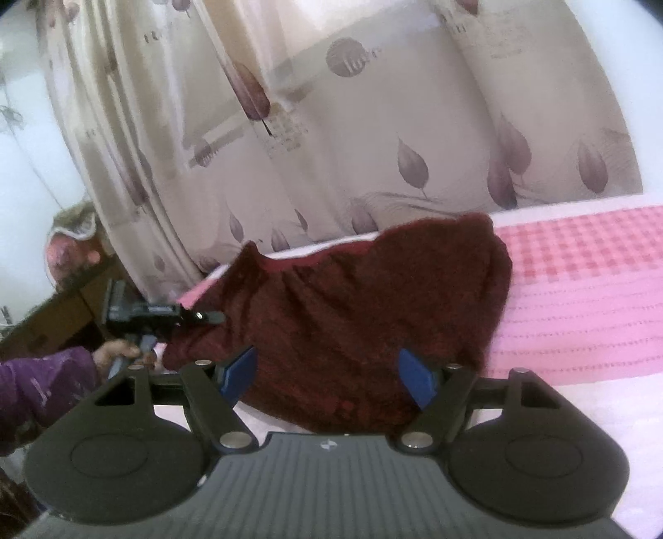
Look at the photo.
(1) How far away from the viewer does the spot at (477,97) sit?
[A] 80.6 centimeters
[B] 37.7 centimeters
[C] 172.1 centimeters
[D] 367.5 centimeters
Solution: B
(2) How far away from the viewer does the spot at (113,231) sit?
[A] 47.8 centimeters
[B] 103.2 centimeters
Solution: B
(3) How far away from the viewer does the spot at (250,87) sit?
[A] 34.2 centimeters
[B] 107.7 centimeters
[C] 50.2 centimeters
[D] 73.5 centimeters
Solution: C
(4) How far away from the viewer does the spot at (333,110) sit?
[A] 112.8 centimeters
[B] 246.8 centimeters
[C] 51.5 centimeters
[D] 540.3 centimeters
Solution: C
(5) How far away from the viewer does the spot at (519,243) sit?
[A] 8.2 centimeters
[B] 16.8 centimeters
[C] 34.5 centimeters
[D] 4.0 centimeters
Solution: C
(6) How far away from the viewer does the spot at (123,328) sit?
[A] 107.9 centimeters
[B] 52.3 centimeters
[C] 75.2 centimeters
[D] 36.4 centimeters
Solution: D
